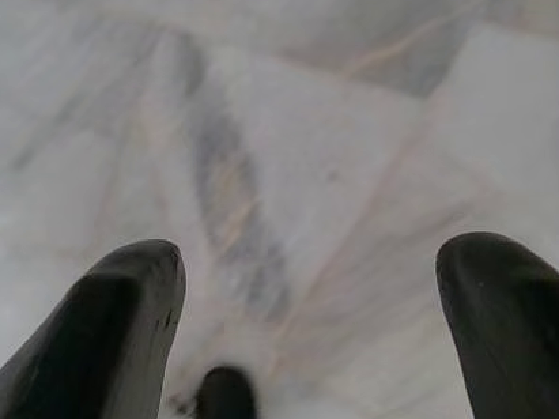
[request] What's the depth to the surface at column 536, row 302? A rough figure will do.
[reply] The surface at column 536, row 302 sits about 3 inches away.
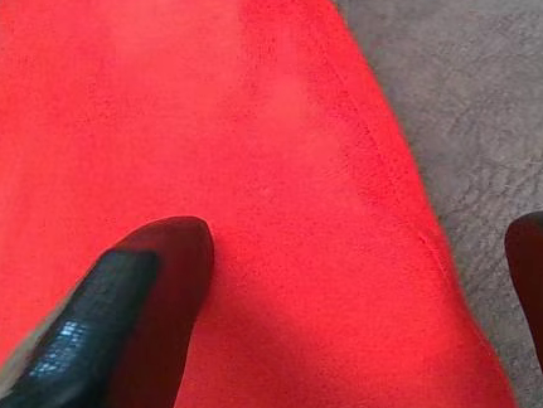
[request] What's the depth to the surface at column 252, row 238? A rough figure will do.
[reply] The surface at column 252, row 238 sits about 5 inches away.
